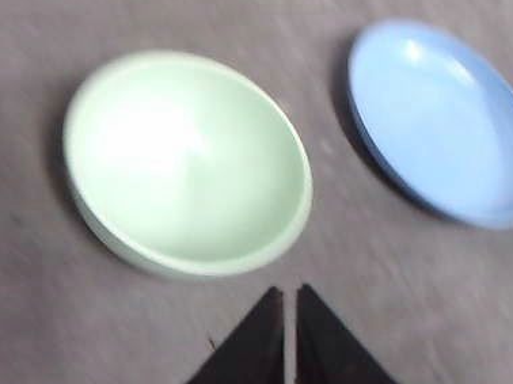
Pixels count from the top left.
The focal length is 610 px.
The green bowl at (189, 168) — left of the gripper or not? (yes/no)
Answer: yes
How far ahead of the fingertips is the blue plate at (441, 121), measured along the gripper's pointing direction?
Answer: about 16.1 in
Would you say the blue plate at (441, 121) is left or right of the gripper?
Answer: right
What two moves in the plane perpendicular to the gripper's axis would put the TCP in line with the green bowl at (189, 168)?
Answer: left: 2.5 in / down: 2.7 in
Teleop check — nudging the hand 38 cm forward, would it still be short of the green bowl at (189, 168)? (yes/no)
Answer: no
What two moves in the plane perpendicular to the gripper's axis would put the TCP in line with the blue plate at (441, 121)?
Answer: right: 5.1 in / down: 3.5 in
